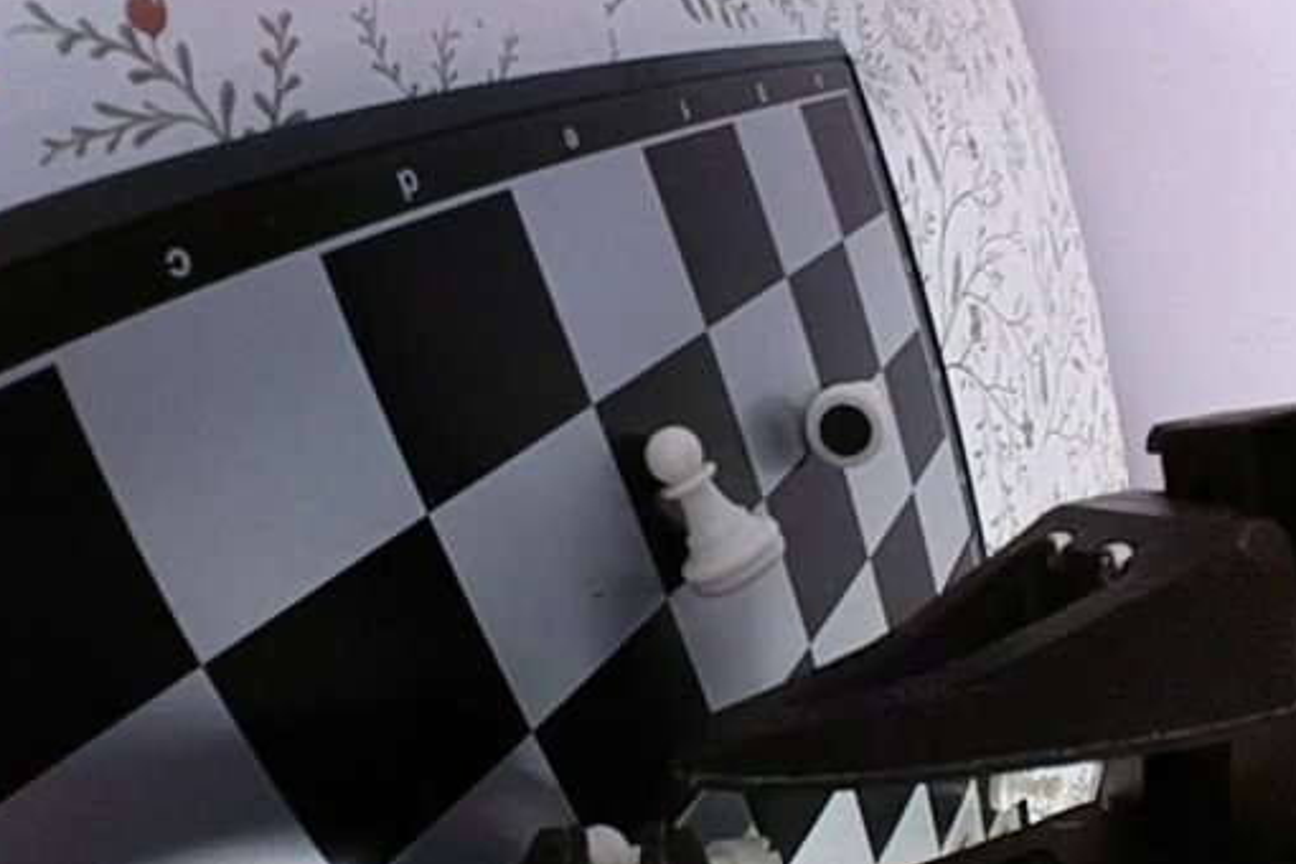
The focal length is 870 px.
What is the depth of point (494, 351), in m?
0.107
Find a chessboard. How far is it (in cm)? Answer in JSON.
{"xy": [245, 547], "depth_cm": 8.0}
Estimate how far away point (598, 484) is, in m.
0.119
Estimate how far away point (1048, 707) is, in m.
0.085
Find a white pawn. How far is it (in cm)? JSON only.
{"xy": [735, 547], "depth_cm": 12.1}
